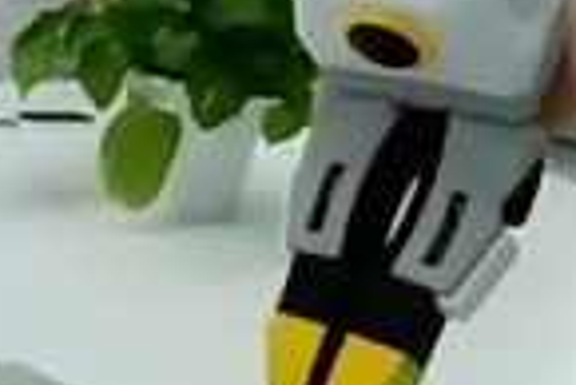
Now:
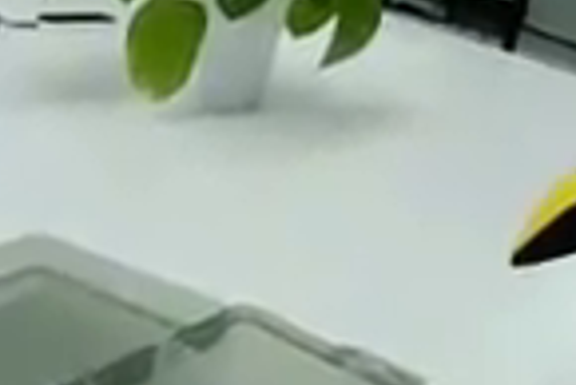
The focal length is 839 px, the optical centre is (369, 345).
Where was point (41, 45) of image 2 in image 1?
[20, 146]
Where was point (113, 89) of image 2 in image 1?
[89, 196]
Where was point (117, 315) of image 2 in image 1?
out of view
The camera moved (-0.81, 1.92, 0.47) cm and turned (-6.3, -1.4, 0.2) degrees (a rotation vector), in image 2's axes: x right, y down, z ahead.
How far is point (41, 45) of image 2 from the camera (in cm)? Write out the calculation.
In image 1: (20, 146)
Lens distortion: too large to triangulate
Depth by eye ~ 88.3 cm
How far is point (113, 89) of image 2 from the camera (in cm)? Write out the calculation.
In image 1: (89, 196)
Lens distortion: too large to triangulate
Depth by eye ~ 75.9 cm
